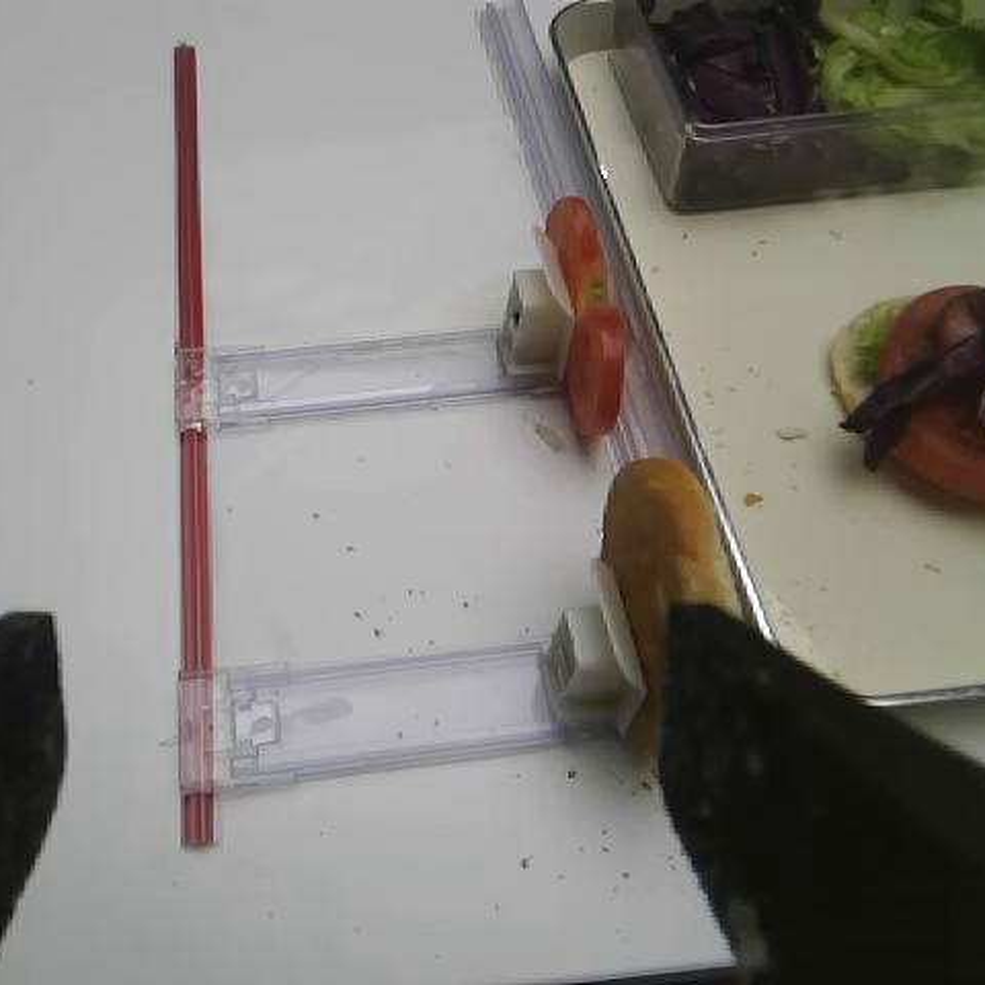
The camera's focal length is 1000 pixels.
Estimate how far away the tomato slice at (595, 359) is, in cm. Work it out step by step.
Physical size ≈ 4.7 cm
Endpoints: (589, 438), (600, 307)
Apparent size = sqrt((600 - 589)^2 + (438 - 307)^2) = 131 px
Depth = focal length * physical size / apparent size = 1000 * 4.7 / 131 = 35.9 cm
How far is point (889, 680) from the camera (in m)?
0.333
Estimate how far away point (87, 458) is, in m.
0.389
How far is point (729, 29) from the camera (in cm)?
49.1
